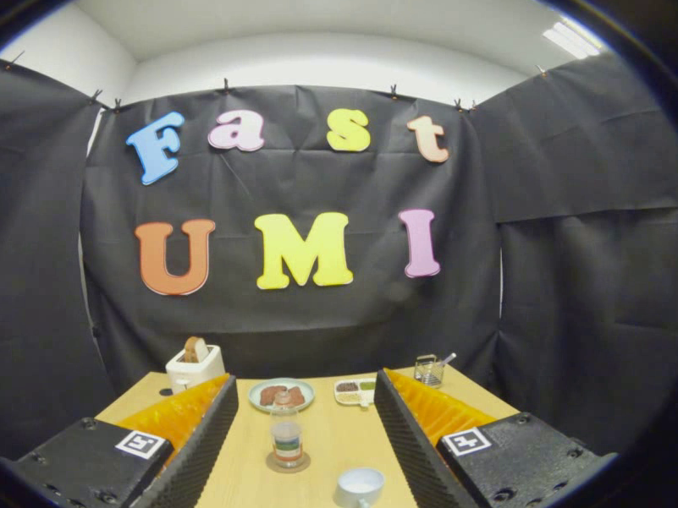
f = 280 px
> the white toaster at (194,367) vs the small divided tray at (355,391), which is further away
The small divided tray
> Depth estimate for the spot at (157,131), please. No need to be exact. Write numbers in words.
Nine hundred millimetres
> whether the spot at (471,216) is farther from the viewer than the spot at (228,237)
Yes
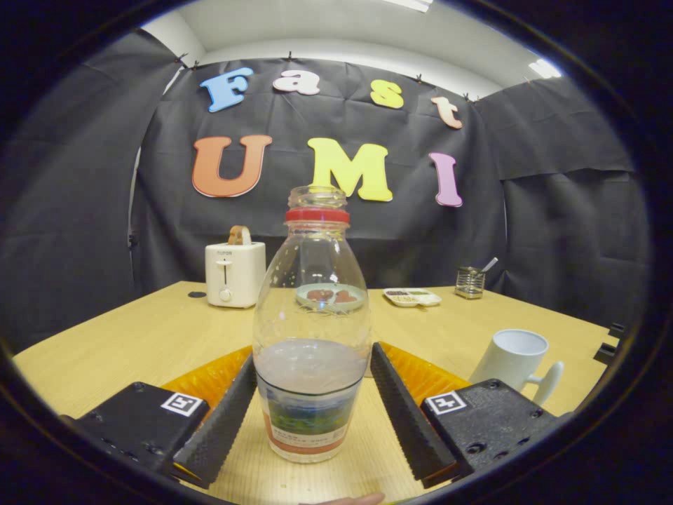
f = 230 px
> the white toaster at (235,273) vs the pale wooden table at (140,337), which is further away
The white toaster
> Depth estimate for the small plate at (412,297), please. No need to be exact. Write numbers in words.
Six hundred twenty-one millimetres
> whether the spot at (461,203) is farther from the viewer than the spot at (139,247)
Yes
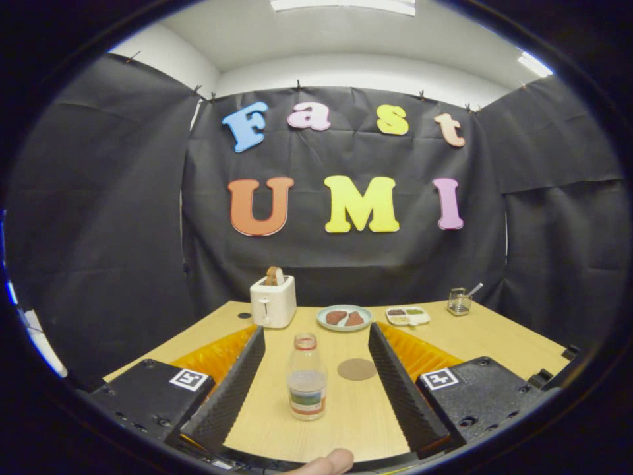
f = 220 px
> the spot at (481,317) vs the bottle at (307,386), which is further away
The spot at (481,317)
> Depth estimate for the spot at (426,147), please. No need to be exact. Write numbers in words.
Nine hundred seventy-two millimetres
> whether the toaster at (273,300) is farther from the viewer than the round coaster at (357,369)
Yes
